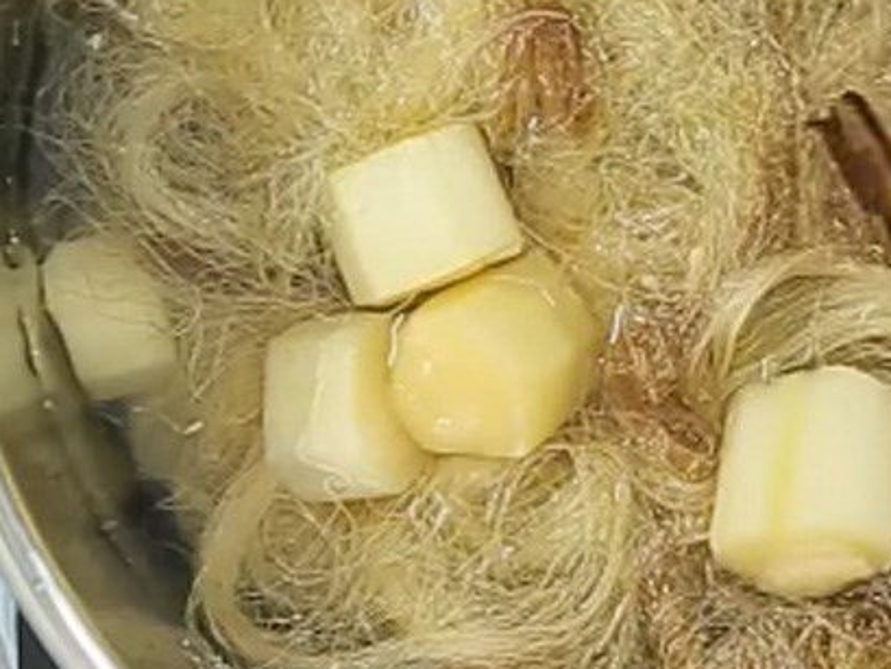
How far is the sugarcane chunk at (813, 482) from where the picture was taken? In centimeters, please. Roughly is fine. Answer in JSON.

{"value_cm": 67}

